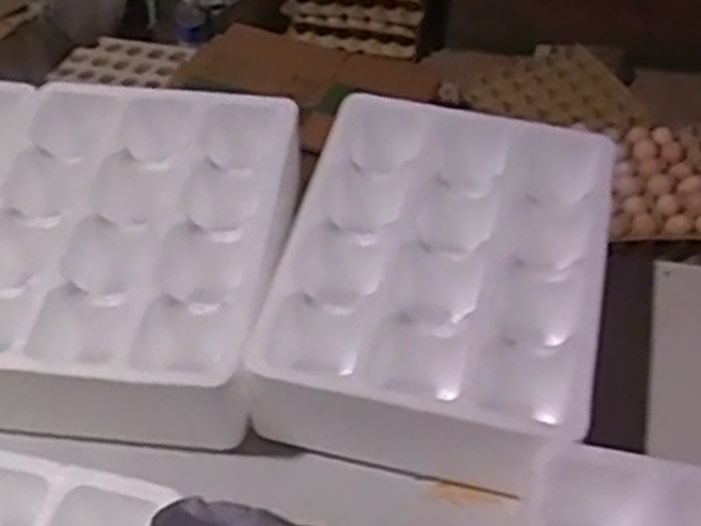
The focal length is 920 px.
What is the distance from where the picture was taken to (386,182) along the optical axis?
2.017 ft

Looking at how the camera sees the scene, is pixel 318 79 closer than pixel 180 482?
No

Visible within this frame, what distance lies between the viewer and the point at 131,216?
2.003ft

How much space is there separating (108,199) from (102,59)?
1478mm

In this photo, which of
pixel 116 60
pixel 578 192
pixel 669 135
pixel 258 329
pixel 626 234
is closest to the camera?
pixel 258 329

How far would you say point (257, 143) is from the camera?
0.651 meters

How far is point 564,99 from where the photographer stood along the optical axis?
1.882 meters

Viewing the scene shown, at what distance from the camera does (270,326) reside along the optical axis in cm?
51.7

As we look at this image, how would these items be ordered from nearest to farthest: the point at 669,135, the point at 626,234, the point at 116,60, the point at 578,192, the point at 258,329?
the point at 258,329
the point at 578,192
the point at 626,234
the point at 669,135
the point at 116,60

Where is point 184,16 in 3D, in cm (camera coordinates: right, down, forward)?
(-36.0, -53.6, 200.6)

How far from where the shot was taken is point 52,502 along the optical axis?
17.57 inches

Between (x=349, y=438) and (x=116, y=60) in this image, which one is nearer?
(x=349, y=438)

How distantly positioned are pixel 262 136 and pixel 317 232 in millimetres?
112

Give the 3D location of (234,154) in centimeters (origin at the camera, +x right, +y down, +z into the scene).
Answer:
(-8.4, -7.8, 66.4)

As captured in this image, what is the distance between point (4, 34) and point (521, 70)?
3.511ft

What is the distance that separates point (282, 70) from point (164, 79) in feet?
0.872

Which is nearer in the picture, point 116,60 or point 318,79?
point 318,79

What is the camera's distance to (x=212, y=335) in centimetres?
54.5

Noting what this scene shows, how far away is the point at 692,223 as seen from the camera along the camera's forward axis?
4.853 feet

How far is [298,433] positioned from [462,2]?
168.5 centimetres

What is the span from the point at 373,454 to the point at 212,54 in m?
1.450

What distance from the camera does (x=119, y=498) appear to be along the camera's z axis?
1.473 feet

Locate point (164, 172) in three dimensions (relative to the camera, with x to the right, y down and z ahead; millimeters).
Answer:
(-123, -60, 609)
